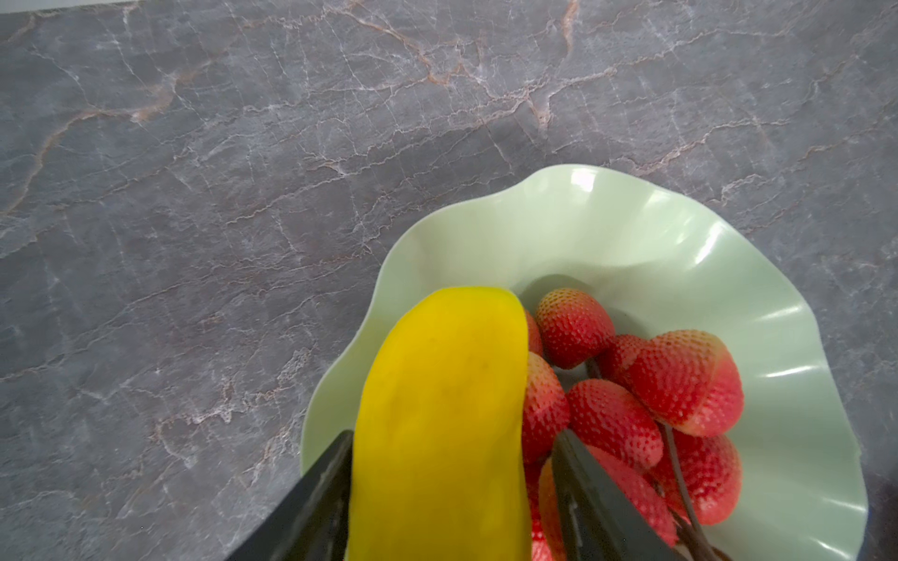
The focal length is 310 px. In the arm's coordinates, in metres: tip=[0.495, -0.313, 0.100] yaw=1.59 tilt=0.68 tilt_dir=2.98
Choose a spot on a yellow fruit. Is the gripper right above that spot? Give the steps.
Yellow fruit: pixel (437, 413)
Going straight down, the gripper lands at: (452, 450)
Gap right in the image ≈ -0.006 m
Gap up in the image ≈ 0.013 m
Image right, in the arm's axes = (cos(yaw), sin(yaw)) = (cos(1.59), sin(1.59)) = (-0.019, 1.000)
Image up, in the arm's axes = (-sin(yaw), cos(yaw)) = (-1.000, -0.019)
Move = gap right × image right + gap up × image up = -0.006 × (-0.019, 1.000) + 0.013 × (-1.000, -0.019) = (-0.013, -0.006) m
Target = tip + move = (0.495, -0.313) + (-0.013, -0.006) = (0.482, -0.319) m
Distance to move = √((-0.013)² + (-0.006)²) = 0.014 m
Lined up (within 0.02 m)? 0.014 < 0.02, so yes
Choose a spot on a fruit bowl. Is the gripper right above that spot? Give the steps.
Fruit bowl: pixel (631, 233)
Going straight down, the gripper lands at: (452, 450)
Gap right in the image ≈ 0.094 m
Gap up in the image ≈ 0.077 m
Image right, in the arm's axes = (cos(yaw), sin(yaw)) = (cos(1.59), sin(1.59)) = (-0.019, 1.000)
Image up, in the arm's axes = (-sin(yaw), cos(yaw)) = (-1.000, -0.019)
Move = gap right × image right + gap up × image up = 0.094 × (-0.019, 1.000) + 0.077 × (-1.000, -0.019) = (-0.079, 0.093) m
Target = tip + move = (0.495, -0.313) + (-0.079, 0.093) = (0.416, -0.220) m
Distance to move = √((-0.079)² + 0.093²) = 0.122 m
Lined up (within 0.02 m)? 0.122 ≥ 0.02, so no
